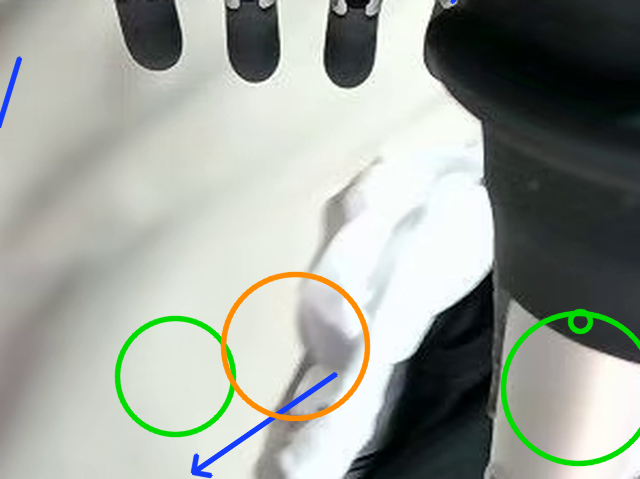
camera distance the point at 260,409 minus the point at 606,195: 34.8cm
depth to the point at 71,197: 35.6cm
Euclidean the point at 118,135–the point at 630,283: 32.3cm
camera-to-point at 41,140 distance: 35.4cm
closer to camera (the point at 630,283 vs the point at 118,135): the point at 630,283
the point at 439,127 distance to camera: 43.4cm
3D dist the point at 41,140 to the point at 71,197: 3.5cm
